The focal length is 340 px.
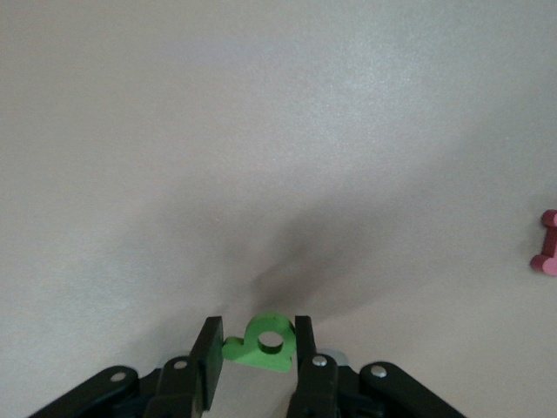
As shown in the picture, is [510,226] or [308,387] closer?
[308,387]

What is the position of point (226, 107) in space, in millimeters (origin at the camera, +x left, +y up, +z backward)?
(27, 51, -167)

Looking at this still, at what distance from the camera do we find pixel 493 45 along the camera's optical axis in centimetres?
15.7

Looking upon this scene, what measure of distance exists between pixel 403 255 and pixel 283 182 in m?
0.07

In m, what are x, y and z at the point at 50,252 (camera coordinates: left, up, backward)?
(0.124, -0.023, -0.180)

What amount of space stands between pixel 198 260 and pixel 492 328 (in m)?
0.16

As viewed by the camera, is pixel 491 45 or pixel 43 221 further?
pixel 43 221

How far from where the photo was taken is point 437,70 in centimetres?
16.0

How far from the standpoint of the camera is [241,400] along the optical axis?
0.604 feet

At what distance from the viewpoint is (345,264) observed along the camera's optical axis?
0.17m

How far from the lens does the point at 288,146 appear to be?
6.59 inches

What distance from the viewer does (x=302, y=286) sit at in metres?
0.17

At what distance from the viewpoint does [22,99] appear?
6.74 inches

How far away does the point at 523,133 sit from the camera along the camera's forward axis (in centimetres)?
16.1

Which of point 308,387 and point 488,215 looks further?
point 488,215

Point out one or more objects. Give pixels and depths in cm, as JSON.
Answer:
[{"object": "small green letter", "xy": [265, 347], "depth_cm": 16.4}]

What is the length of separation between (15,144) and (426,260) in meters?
0.22

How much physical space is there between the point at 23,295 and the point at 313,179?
171 mm
